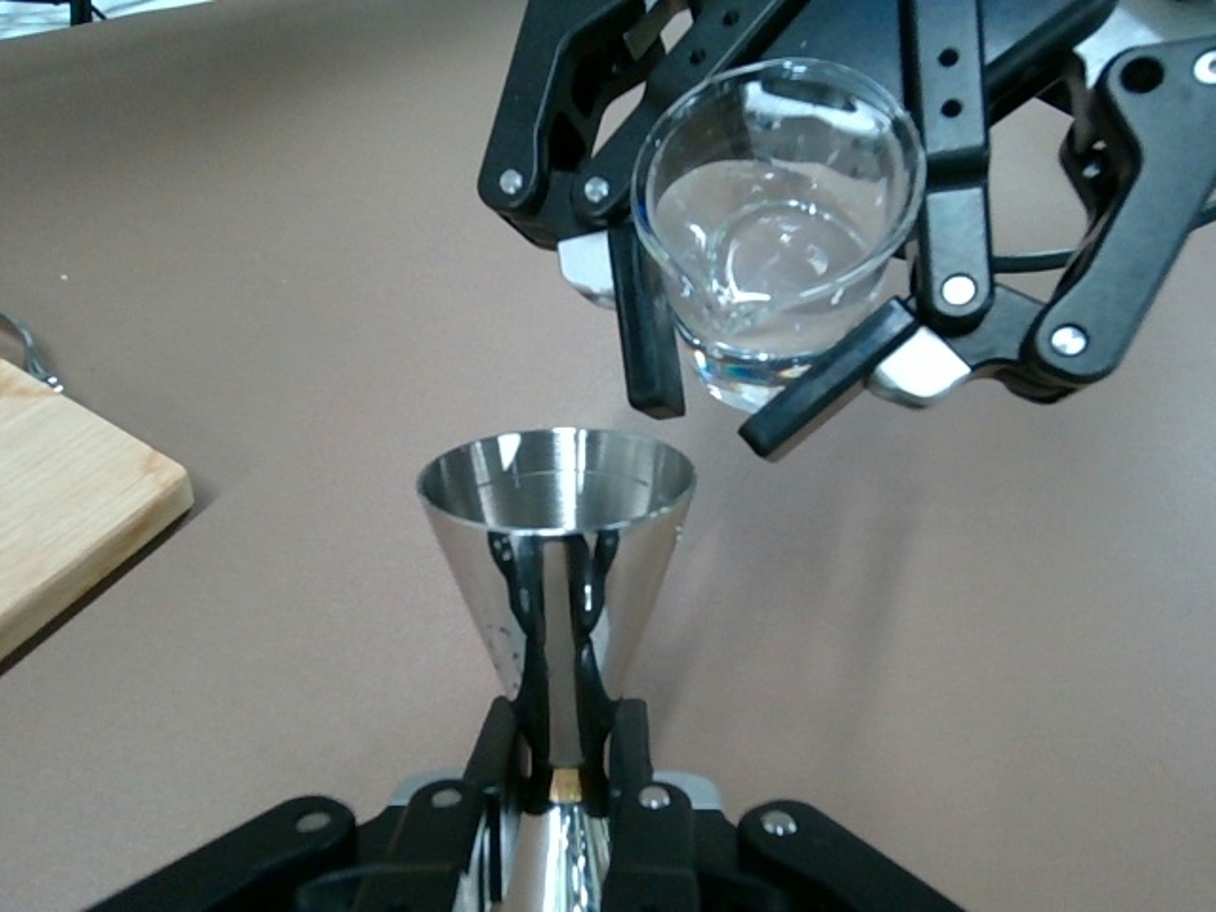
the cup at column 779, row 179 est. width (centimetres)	6
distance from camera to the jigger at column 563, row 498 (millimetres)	138
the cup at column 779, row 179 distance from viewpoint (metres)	0.15
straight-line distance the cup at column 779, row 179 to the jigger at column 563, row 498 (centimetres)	8
